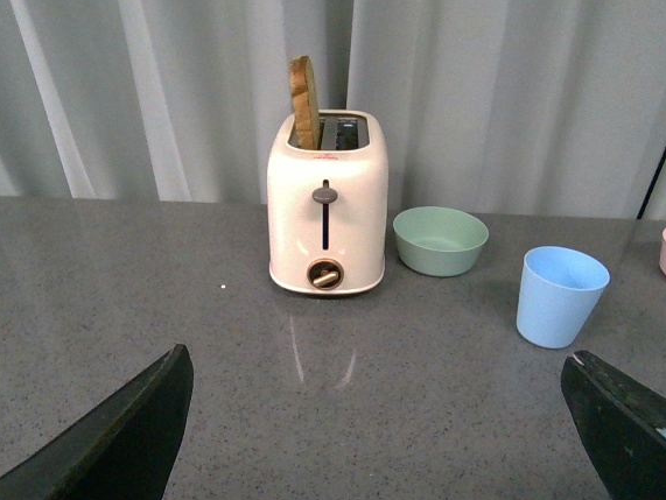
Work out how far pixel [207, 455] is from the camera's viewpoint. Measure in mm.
around 352 millimetres
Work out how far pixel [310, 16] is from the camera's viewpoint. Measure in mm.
around 599 millimetres
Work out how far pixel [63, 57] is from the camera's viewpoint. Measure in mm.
around 649 millimetres
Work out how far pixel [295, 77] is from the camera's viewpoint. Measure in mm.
around 485 millimetres
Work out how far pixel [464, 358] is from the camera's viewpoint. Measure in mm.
around 453 millimetres
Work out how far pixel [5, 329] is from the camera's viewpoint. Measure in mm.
around 482 millimetres
